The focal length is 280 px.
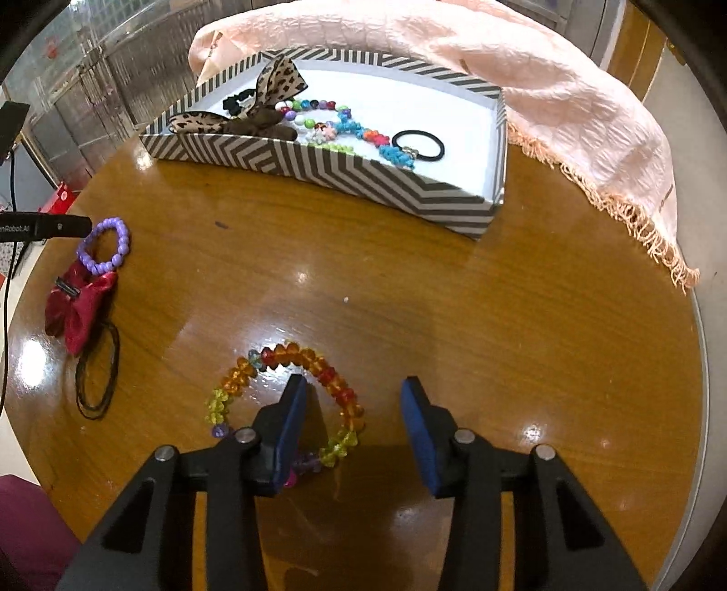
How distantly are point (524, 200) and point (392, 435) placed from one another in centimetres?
20.4

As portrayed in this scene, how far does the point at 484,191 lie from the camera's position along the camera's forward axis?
17.7 centimetres

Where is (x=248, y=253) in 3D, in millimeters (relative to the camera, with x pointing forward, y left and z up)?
(159, 63, 35)

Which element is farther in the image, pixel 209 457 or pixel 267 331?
pixel 267 331

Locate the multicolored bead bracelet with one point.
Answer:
(326, 376)

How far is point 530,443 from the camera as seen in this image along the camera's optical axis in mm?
115

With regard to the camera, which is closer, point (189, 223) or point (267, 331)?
point (267, 331)

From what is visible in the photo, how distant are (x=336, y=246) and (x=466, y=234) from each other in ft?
0.271

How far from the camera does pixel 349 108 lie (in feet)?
0.686

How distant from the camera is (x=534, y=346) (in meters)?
0.137

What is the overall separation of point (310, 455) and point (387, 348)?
6.4cm

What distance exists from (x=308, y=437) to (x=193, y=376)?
0.228ft

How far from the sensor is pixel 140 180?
200mm

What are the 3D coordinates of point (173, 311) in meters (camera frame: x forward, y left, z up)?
(0.143, 0.107, 0.000)

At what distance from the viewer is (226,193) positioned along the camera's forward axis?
18.1 centimetres

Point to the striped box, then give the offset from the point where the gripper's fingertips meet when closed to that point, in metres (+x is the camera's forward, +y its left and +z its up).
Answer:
[346,173], offset (0.028, 0.005, 0.121)

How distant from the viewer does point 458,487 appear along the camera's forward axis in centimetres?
6.1

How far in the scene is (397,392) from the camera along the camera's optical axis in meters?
0.128

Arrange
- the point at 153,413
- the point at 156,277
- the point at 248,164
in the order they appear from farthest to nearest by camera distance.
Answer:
the point at 248,164 > the point at 156,277 > the point at 153,413
